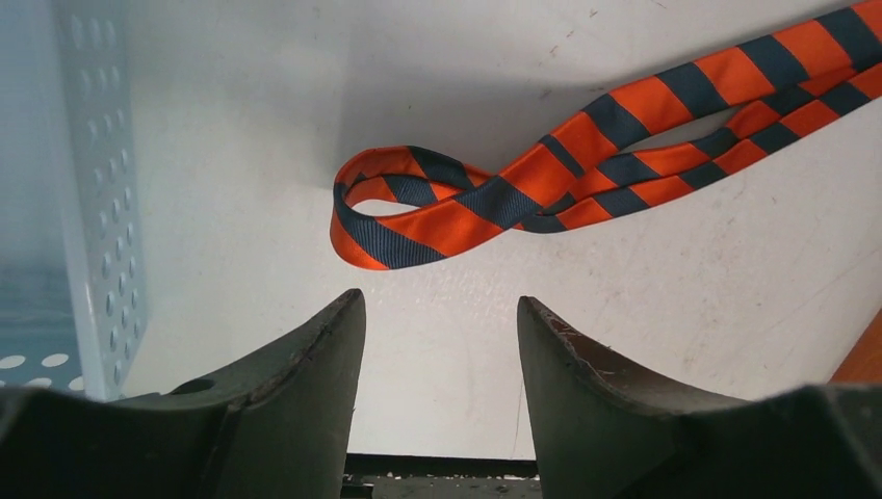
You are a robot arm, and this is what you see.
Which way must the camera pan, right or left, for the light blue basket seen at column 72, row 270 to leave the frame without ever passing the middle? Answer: right
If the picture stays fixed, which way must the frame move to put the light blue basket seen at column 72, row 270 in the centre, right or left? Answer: left
